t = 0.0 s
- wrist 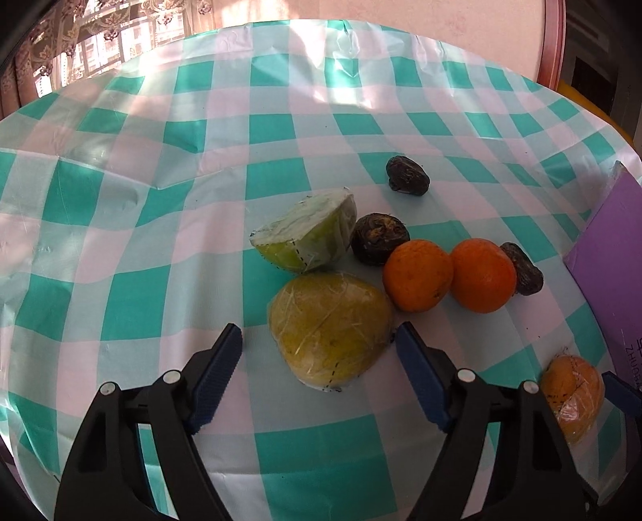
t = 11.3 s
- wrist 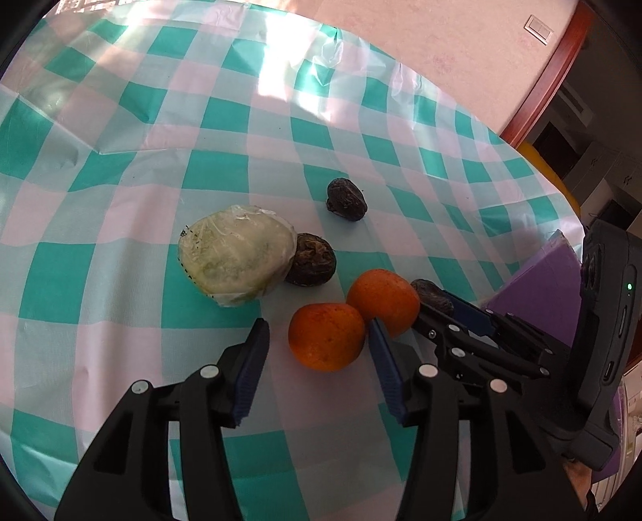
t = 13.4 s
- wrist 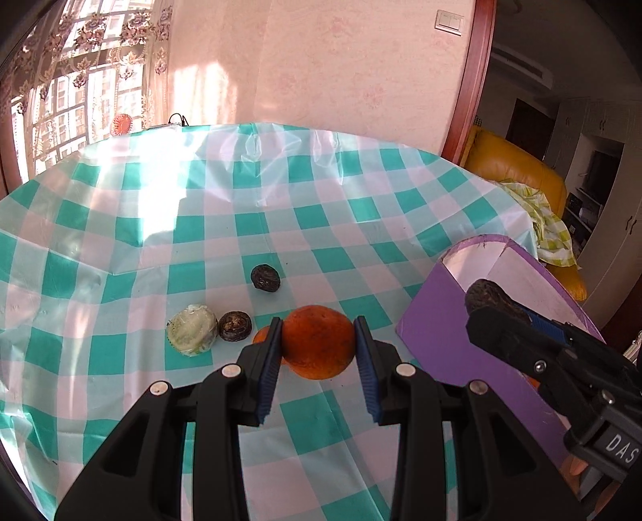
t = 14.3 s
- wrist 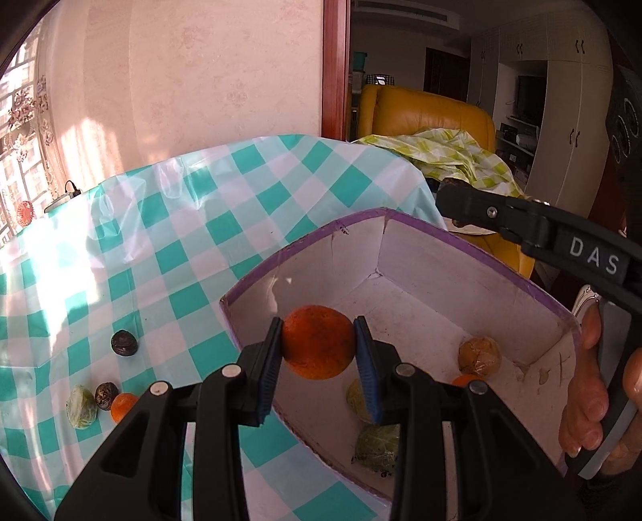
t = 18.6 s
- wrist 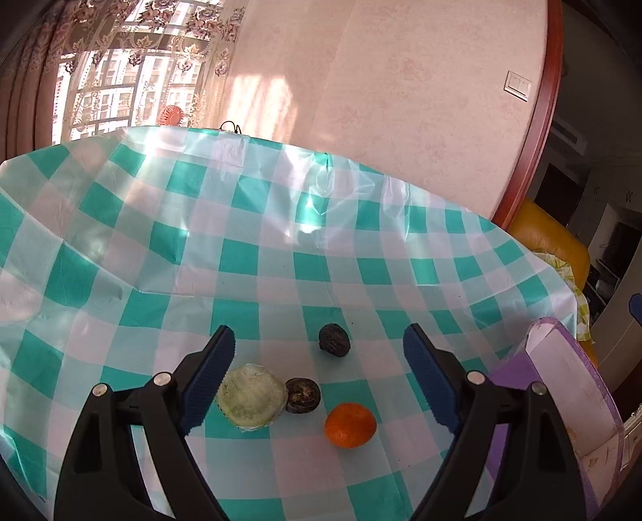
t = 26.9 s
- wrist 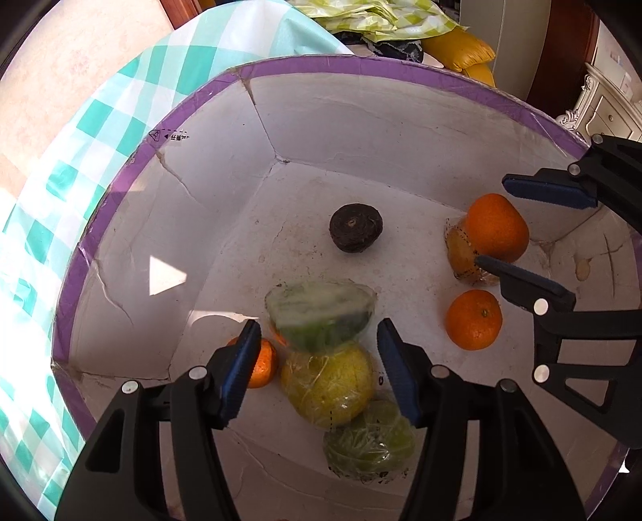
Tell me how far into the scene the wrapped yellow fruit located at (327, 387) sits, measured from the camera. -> 12.0 centimeters
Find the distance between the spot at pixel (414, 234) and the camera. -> 18.7 centimeters
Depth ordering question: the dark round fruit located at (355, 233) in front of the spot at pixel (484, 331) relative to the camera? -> no
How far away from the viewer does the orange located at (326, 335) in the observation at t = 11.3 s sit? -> 10.4 centimeters
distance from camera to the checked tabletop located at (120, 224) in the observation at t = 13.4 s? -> 31.5 centimeters
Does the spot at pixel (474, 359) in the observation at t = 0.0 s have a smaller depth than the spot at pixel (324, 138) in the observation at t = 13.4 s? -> yes
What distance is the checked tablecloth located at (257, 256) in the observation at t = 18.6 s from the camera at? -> 36.6 centimeters
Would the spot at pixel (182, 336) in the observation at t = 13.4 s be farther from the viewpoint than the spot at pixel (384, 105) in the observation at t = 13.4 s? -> no
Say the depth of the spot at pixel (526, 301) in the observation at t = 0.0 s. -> 13.0 centimeters
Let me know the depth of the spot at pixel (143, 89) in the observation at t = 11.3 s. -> 17.8 centimeters
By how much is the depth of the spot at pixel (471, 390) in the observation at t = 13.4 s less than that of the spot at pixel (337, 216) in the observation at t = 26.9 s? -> 11.5 centimeters
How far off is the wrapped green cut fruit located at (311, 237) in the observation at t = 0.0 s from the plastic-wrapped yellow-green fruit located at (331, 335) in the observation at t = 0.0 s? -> 4.3 centimeters
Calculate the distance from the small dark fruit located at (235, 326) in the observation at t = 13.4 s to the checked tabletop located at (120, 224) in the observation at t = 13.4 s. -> 28.8 centimeters
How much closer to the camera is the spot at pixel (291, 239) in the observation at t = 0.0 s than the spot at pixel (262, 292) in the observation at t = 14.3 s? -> 12.2 centimeters
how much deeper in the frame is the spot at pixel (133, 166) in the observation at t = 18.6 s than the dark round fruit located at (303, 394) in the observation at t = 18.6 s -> 8.6 centimeters
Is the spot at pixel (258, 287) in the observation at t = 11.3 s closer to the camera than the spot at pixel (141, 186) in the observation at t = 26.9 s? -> yes
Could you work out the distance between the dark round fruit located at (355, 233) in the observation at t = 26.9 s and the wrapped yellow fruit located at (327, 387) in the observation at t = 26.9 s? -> 10.3 centimeters
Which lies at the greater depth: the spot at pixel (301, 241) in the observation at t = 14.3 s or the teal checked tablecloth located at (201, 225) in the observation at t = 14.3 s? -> the teal checked tablecloth located at (201, 225) in the observation at t = 14.3 s
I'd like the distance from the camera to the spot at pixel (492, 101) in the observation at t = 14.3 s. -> 191.2 centimeters
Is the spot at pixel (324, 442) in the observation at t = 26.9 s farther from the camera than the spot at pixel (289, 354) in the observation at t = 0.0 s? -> yes
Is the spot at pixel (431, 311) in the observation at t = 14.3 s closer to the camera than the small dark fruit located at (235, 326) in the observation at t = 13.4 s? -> no
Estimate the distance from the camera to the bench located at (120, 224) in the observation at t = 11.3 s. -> 12.4 centimeters
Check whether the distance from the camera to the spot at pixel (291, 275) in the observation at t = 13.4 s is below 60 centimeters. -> yes
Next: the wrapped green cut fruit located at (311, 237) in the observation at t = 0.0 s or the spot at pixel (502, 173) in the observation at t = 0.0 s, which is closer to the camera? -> the wrapped green cut fruit located at (311, 237) in the observation at t = 0.0 s
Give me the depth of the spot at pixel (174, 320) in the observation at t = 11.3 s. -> 11.1 centimeters
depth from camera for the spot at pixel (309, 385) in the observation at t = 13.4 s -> 23.2 centimeters
